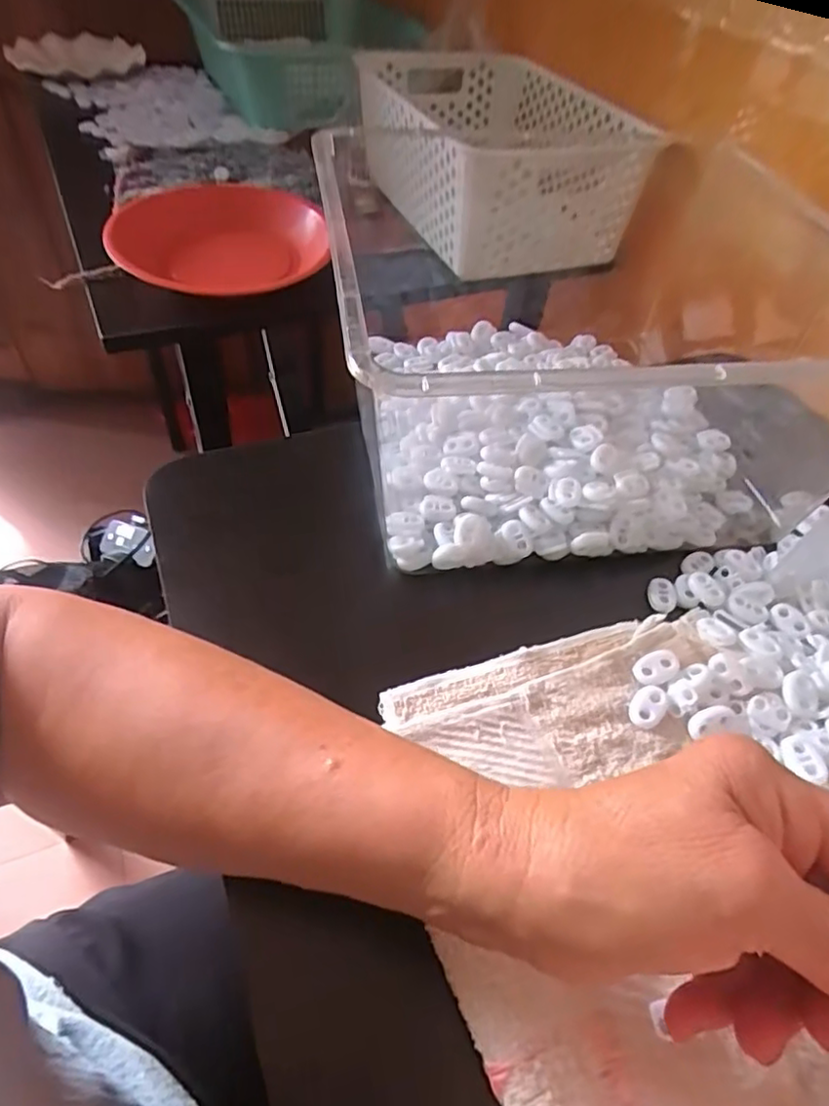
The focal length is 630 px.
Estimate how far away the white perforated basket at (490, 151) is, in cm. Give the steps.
Edge pixels: (365, 142), (665, 142)
Real size ≈ 31.9 cm
Size in pixels = 665 − 365 = 300 px
Distance = focal length × real size / size in pixels = 630 × 31.9 / 300 = 67.0 cm
